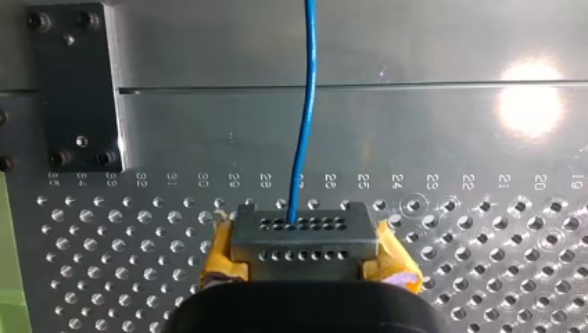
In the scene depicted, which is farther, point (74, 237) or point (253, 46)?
point (74, 237)

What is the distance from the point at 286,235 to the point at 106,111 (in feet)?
0.601

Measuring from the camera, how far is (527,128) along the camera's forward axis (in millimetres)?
235

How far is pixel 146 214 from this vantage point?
0.272 metres

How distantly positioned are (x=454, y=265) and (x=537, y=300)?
0.055m

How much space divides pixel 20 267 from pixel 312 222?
0.261 m

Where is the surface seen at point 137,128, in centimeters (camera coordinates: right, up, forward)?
(-9.8, 3.1, 25.9)

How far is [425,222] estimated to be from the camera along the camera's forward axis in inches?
10.00

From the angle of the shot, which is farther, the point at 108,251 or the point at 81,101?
the point at 108,251

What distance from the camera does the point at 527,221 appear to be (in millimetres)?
247

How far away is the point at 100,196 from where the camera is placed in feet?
0.895

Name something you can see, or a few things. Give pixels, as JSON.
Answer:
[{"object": "blue cable", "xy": [305, 110]}]

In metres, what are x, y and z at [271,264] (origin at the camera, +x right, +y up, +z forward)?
(-0.007, -0.025, 0.121)

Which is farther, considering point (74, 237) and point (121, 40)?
point (74, 237)

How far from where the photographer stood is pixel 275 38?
23.8 cm

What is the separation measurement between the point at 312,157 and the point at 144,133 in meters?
0.105

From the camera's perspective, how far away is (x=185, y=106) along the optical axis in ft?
0.830

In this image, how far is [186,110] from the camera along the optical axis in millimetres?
254
